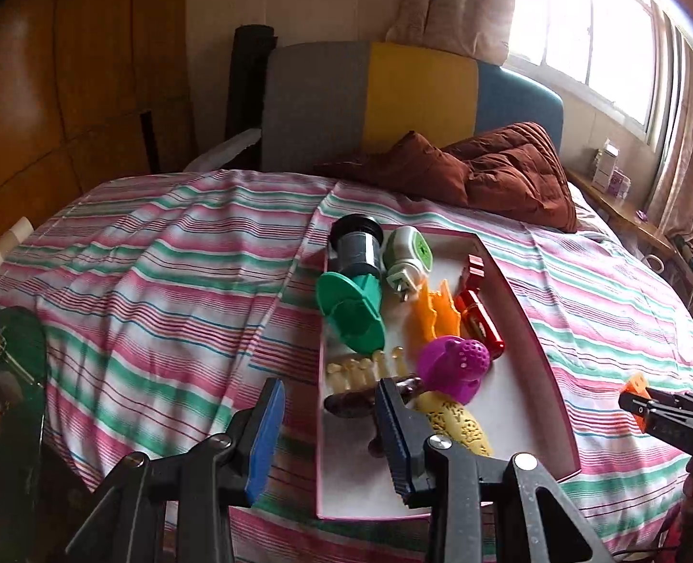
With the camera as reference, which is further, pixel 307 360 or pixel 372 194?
pixel 372 194

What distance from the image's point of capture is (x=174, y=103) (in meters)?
1.011

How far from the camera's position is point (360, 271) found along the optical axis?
0.880 feet

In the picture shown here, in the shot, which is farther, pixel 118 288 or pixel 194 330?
pixel 118 288

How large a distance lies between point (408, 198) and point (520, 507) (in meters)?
0.487

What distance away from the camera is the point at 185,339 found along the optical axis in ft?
0.771

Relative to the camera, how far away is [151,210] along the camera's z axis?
424 mm

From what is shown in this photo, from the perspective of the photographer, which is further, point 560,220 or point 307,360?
point 560,220

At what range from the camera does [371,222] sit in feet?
0.984

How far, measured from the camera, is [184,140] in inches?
45.80

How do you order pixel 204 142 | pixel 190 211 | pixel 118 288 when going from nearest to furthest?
pixel 118 288 < pixel 190 211 < pixel 204 142

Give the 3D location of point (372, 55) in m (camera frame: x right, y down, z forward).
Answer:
(0.102, -0.785, 0.801)

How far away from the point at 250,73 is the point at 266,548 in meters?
1.309

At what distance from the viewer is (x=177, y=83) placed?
0.990m

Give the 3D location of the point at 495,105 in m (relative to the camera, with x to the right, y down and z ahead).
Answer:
(0.526, -0.622, 0.806)

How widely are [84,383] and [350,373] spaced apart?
0.246 metres

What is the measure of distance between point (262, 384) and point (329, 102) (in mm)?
987

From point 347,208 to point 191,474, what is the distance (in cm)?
41.3

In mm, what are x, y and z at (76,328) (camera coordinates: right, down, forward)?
(-303, 45, 225)

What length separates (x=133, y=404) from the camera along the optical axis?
17.9 centimetres

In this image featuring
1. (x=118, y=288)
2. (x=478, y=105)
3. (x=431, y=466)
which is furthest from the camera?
(x=478, y=105)

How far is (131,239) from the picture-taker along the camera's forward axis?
368mm

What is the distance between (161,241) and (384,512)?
39.8 centimetres
